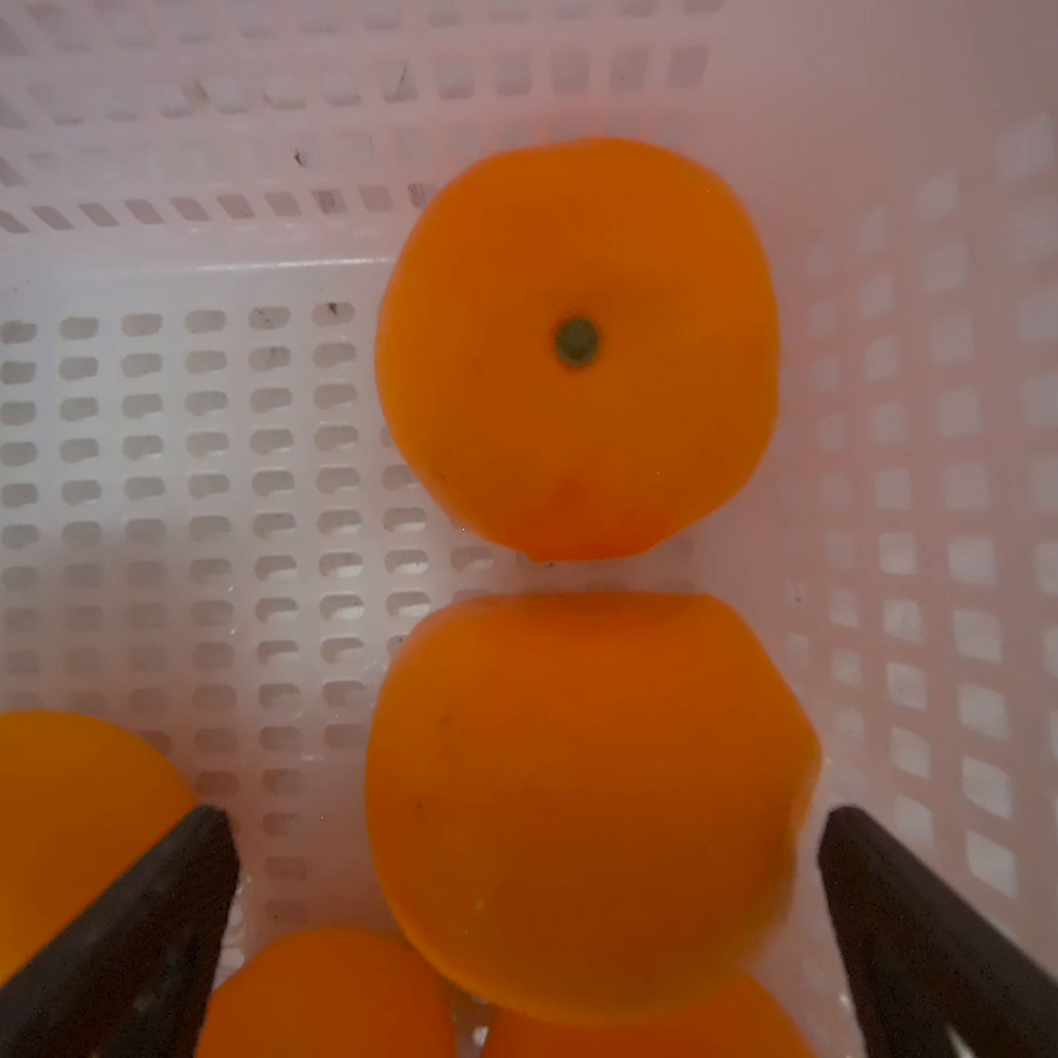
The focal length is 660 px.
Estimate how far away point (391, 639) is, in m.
0.16
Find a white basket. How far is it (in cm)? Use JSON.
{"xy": [36, 150], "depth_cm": 13.1}
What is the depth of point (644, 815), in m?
0.09
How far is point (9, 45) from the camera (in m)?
0.11
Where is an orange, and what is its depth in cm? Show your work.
Location: (577, 317)
Edge pixels: (375, 367), (778, 333)
Span in the image = sqrt((778 - 375)**2 + (367 - 333)**2) = 404 px
True span ~ 6.8 cm
Depth = focal length * true span / span in the image = 660 * 6.8 / 404 = 11.1 cm
